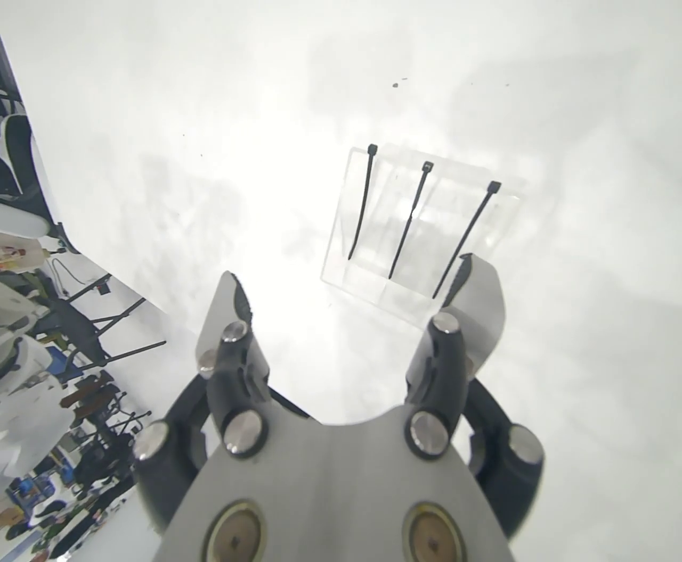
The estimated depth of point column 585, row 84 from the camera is 0.116 m.
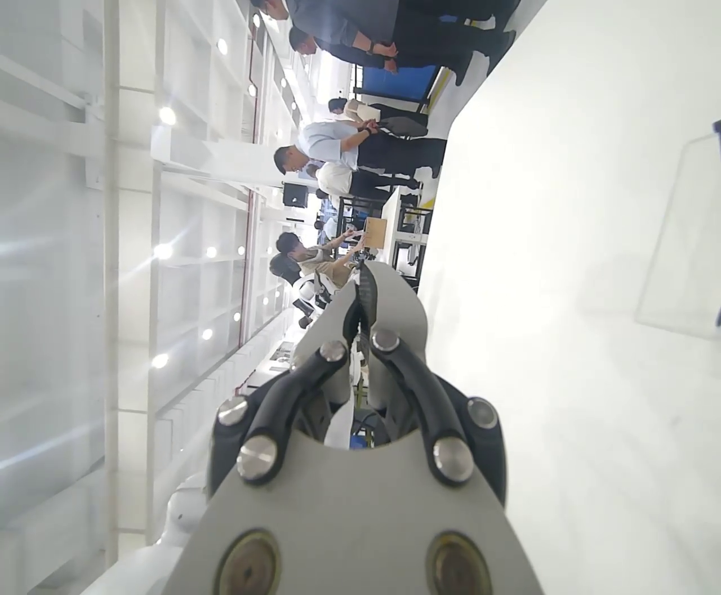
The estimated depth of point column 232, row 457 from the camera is 0.061 m.
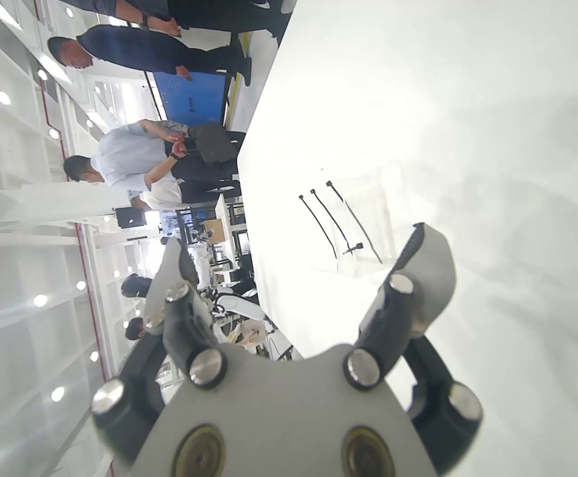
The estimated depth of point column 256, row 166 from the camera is 0.530 m.
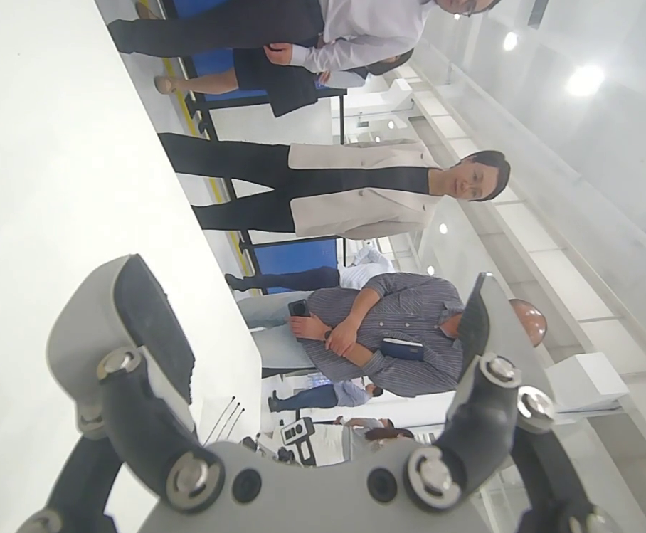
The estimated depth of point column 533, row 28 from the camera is 2.912 m.
